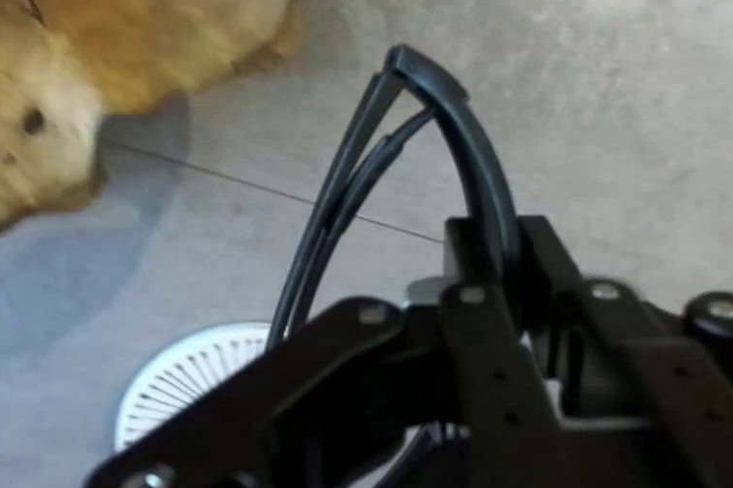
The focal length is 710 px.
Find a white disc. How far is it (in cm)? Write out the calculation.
Pixel: (212, 353)
Edge pixels: (116, 418), (255, 321)
Apparent size = sqrt((255 - 116)^2 + (418 - 321)^2) = 169 px
Physical size ≈ 7.0 cm
Distance from the camera = focal length * physical size / apparent size = 710 * 7.0 / 169 = 29.4 cm
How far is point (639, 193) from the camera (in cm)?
32.8
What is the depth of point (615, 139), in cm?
31.4
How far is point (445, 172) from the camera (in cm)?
29.7
